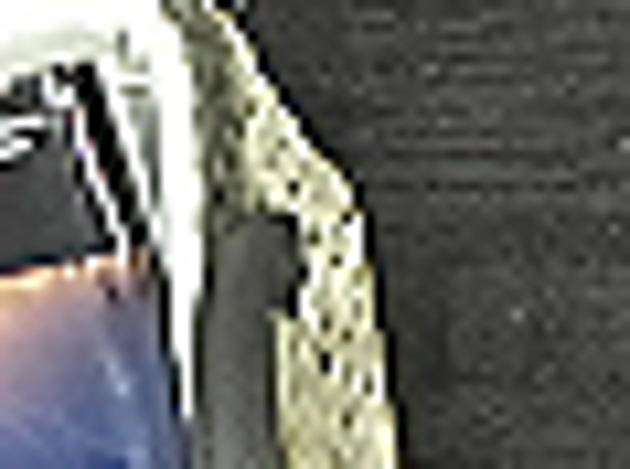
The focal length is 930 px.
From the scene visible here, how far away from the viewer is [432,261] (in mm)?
382

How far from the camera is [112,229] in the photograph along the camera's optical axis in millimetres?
213

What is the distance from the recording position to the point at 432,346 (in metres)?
0.374

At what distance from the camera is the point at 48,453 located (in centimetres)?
21.6

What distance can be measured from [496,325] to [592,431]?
4.8 cm

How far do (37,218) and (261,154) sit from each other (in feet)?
0.238

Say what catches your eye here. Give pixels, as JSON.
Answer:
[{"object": "basket", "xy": [325, 303]}]

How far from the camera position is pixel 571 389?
361 millimetres

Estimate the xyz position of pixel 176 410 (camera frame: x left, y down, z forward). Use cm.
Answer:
(3.2, 4.2, 21.8)

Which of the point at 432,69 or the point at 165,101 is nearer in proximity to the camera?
the point at 165,101

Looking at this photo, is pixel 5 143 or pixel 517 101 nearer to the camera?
pixel 5 143

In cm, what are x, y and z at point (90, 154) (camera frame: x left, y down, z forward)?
(5.1, -1.9, 21.1)

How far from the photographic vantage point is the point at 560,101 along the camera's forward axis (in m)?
0.388

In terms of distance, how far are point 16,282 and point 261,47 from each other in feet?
0.764

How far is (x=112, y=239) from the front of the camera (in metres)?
0.213

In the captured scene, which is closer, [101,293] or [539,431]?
[101,293]

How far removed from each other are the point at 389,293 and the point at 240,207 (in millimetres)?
160

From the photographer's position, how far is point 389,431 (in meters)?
0.350
